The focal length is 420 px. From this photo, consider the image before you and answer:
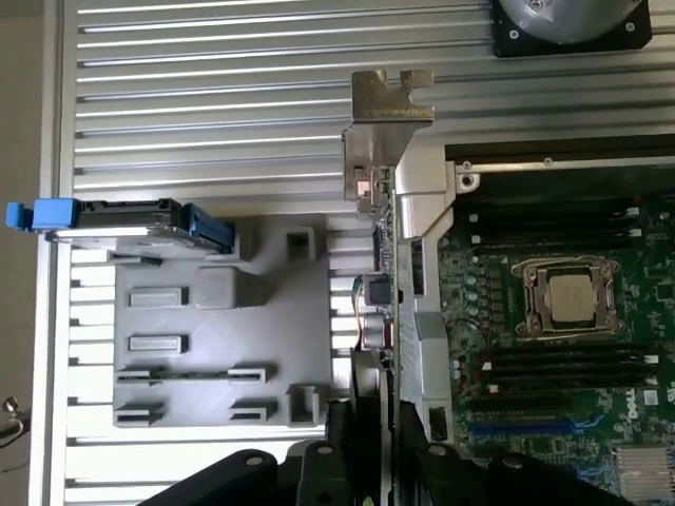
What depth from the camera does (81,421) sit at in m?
0.420

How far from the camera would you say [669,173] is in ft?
0.944

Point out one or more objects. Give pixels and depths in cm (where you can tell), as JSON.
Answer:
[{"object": "gpu", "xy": [389, 100]}, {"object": "green motherboard", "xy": [506, 369], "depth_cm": 38.3}, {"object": "matte grey plastic holder", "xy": [211, 337], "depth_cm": 41.6}]

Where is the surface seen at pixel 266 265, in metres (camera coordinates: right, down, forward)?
(-0.071, 0.007, 0.422)

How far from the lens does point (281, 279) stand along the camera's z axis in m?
0.420

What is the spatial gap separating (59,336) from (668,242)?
615 mm

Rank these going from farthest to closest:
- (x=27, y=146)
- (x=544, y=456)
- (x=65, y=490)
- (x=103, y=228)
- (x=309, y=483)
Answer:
(x=27, y=146) > (x=65, y=490) > (x=544, y=456) > (x=103, y=228) > (x=309, y=483)

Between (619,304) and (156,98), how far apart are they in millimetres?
517

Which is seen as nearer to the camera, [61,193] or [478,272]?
[478,272]

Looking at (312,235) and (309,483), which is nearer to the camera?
(309,483)

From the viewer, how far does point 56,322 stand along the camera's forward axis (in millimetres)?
430

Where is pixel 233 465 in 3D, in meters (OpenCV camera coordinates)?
(-0.024, 0.048, 0.096)

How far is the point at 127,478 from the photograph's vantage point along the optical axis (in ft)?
1.353

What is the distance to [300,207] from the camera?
1.415 ft

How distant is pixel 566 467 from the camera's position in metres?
0.376

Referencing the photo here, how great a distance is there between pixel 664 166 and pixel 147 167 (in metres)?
0.454

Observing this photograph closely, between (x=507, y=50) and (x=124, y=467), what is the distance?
583 millimetres

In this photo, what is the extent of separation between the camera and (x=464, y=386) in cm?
38.8
